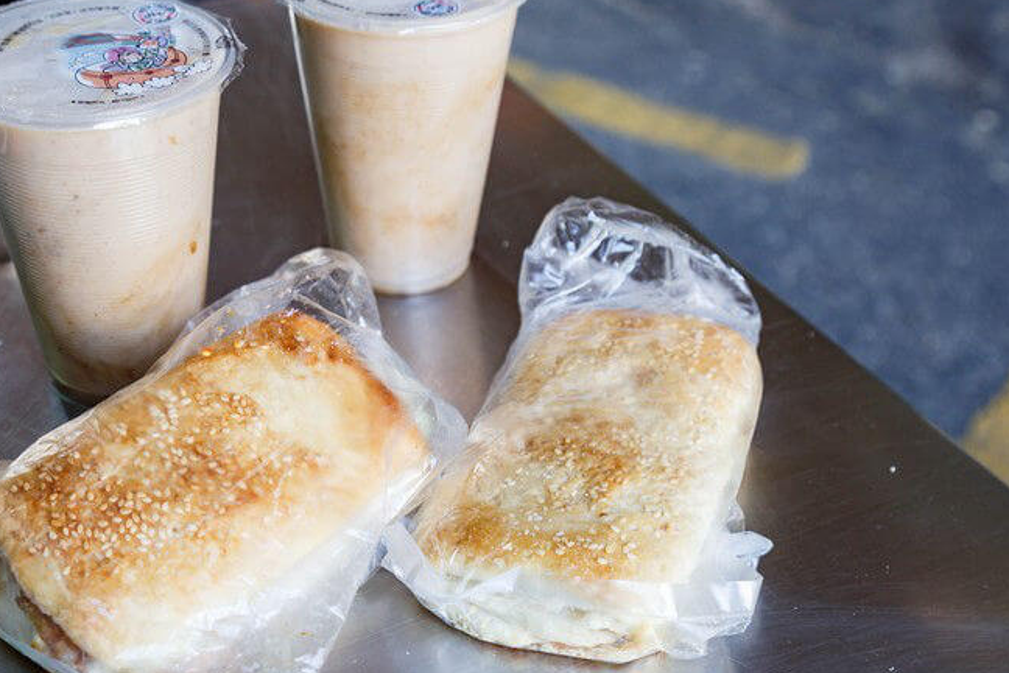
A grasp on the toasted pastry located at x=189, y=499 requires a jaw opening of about 7 centimeters.
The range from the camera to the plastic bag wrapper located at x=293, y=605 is 48 centimeters.
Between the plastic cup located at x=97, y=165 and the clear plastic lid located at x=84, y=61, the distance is 3 centimeters.
